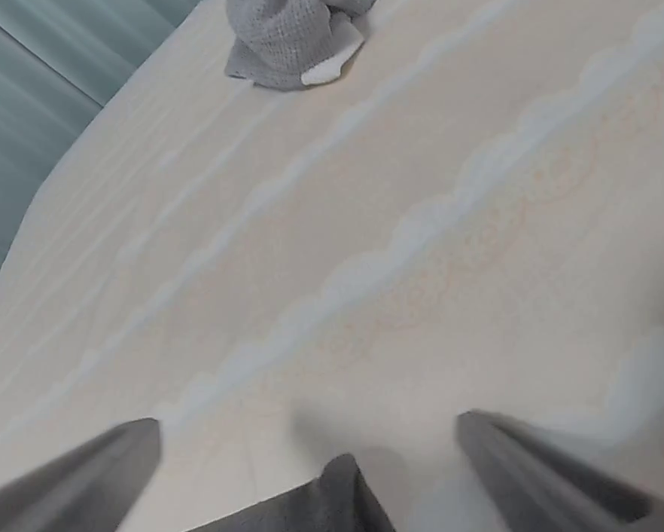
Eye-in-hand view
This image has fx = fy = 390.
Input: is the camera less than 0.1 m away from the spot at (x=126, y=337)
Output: no
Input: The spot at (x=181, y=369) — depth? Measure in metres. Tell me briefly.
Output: In this image, the depth of the spot at (x=181, y=369) is roughly 0.171 m.
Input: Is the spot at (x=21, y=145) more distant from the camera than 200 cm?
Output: no
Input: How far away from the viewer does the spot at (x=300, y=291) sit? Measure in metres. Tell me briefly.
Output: Looking through the camera, the spot at (x=300, y=291) is about 0.149 m away.
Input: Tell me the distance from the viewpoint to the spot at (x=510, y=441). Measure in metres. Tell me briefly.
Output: The camera is separated from the spot at (x=510, y=441) by 0.081 m.
